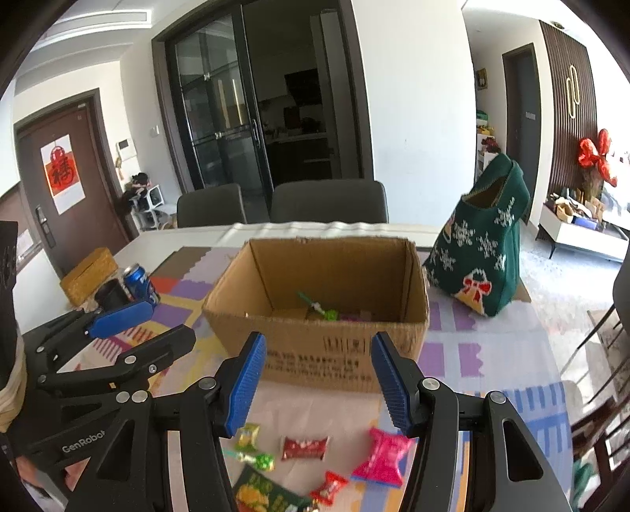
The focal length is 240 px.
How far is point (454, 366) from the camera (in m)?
0.293
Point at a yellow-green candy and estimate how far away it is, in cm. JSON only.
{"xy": [248, 435], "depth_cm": 24.2}
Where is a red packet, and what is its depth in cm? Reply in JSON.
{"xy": [305, 447], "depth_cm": 22.4}
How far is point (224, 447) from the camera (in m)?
0.239
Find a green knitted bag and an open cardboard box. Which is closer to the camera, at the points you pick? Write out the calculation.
Green knitted bag: pixel (480, 252), depth ≈ 31.0 cm
Open cardboard box: pixel (315, 339), depth ≈ 22.1 cm
Depths: 22.1 < 31.0
Closer to the camera: open cardboard box
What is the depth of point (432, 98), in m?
0.923
